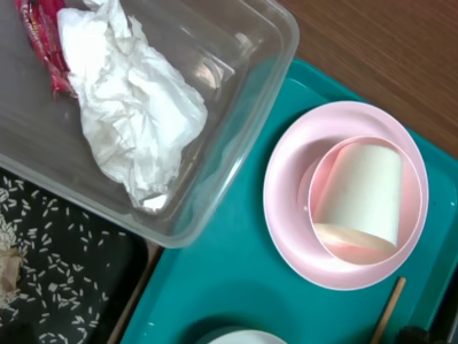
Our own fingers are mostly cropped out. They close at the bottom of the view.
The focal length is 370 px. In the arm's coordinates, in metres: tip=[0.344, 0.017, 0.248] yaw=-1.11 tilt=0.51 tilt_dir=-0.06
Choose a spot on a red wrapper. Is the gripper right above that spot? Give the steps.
Red wrapper: at (36, 28)
Going straight down, the gripper lands at: (141, 239)
Error right in the picture ≈ -0.082 m
Error up in the picture ≈ 0.163 m
Picture right, in the arm's axes = (cos(yaw), sin(yaw)) = (cos(-1.11), sin(-1.11)) = (0.445, -0.896)
Picture up, in the arm's axes = (-sin(yaw), cos(yaw)) = (0.896, 0.445)
Move = error right × picture right + error up × picture up = -0.082 × (0.445, -0.896) + 0.163 × (0.896, 0.445) = (0.110, 0.146) m
Target = tip + move = (0.344, 0.017) + (0.110, 0.146) = (0.454, 0.163) m
Length of the move = √(0.110² + 0.146²) = 0.183 m
Lined up (within 0.02 m)? 0.183 ≥ 0.02, so no
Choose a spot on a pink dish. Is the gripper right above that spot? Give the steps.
Pink dish: at (339, 121)
Going straight down, the gripper lands at: (141, 239)
Error right in the picture ≈ 0.194 m
Error up in the picture ≈ 0.117 m
Picture right, in the arm's axes = (cos(yaw), sin(yaw)) = (cos(-1.11), sin(-1.11)) = (0.445, -0.896)
Picture up, in the arm's axes = (-sin(yaw), cos(yaw)) = (0.896, 0.445)
Move = error right × picture right + error up × picture up = 0.194 × (0.445, -0.896) + 0.117 × (0.896, 0.445) = (0.191, -0.122) m
Target = tip + move = (0.344, 0.017) + (0.191, -0.122) = (0.535, -0.105) m
Length of the move = √(0.191² + (-0.122)²) = 0.227 m
Lined up (within 0.02 m)? 0.227 ≥ 0.02, so no
